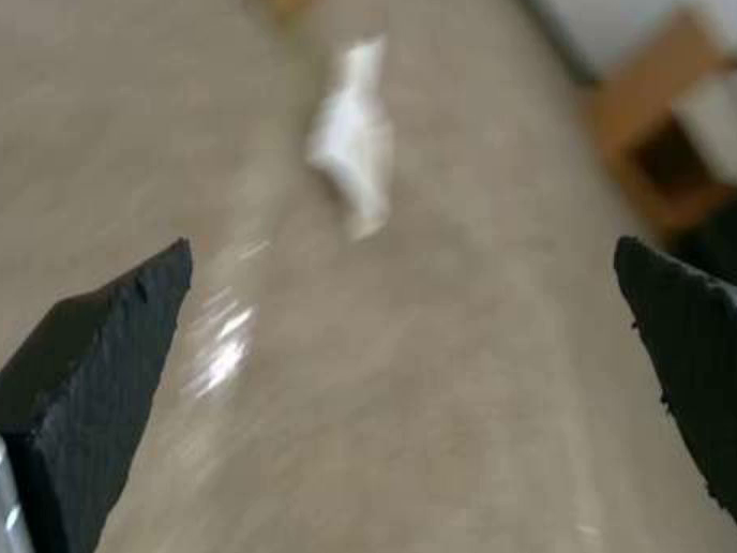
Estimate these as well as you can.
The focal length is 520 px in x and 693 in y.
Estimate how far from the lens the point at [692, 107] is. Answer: 164.8 cm
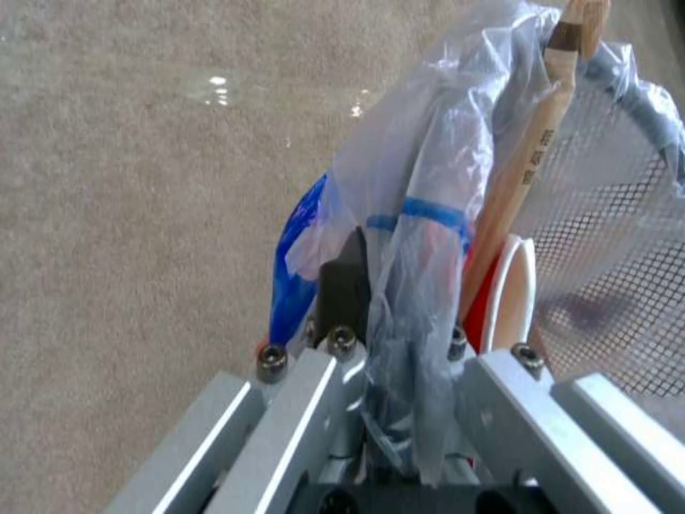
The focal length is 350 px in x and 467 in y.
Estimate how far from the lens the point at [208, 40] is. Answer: 47.5 cm
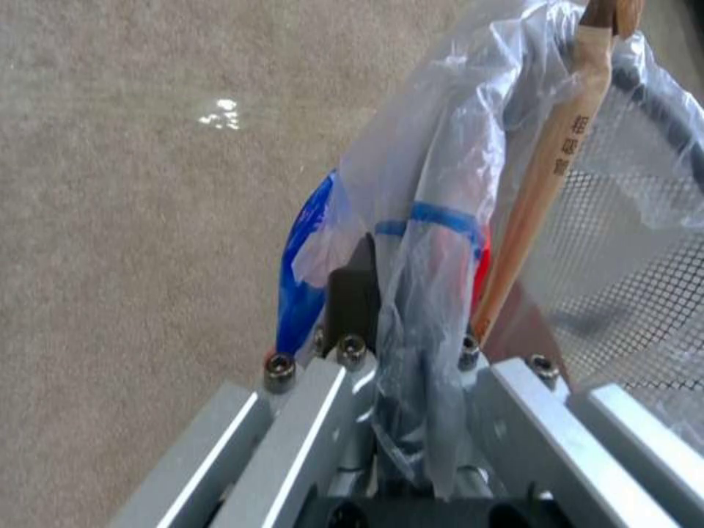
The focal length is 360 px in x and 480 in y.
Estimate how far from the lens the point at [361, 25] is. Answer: 62.2 cm
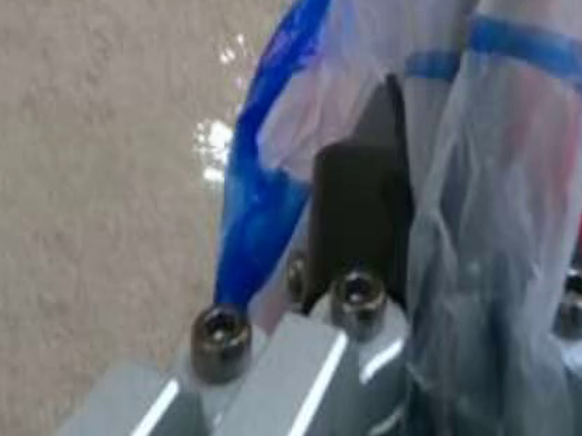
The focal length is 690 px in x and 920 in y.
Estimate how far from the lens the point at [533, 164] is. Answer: 8.9 cm
